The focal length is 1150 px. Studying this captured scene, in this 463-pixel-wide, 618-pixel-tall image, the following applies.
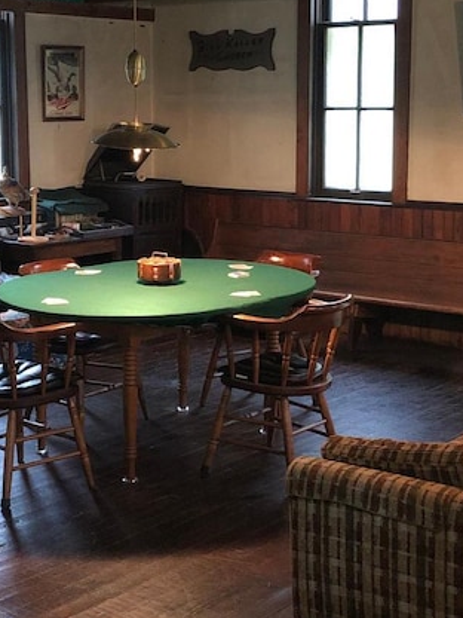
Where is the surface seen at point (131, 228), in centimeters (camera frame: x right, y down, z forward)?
(-73, -59, 832)

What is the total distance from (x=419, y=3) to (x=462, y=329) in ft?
7.13

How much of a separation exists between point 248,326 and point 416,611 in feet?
6.62

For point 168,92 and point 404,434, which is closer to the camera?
point 404,434

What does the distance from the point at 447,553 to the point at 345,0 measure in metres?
5.47

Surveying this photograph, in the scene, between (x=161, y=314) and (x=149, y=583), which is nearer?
(x=149, y=583)

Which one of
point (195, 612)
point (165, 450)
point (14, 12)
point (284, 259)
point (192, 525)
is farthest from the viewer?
point (14, 12)

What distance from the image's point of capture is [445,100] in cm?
768

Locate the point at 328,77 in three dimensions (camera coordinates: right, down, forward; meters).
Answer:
(0.69, -1.65, 8.26)

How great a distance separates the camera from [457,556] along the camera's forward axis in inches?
133

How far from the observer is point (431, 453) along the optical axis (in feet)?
11.5

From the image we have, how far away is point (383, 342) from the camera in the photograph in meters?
8.10

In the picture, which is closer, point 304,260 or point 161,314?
point 161,314

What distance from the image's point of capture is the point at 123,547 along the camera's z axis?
4529mm

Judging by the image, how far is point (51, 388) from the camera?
16.8 ft

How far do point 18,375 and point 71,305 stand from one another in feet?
1.35

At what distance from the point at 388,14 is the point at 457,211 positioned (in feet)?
4.72

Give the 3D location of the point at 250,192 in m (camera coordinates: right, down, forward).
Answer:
(0.14, -0.88, 8.71)

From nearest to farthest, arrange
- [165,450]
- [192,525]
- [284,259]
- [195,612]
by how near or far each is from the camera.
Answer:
[195,612], [192,525], [165,450], [284,259]

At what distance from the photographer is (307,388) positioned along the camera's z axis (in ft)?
17.4

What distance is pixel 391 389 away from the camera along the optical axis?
696 cm

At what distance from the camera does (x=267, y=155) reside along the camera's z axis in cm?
859

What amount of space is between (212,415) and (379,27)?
3.18 metres
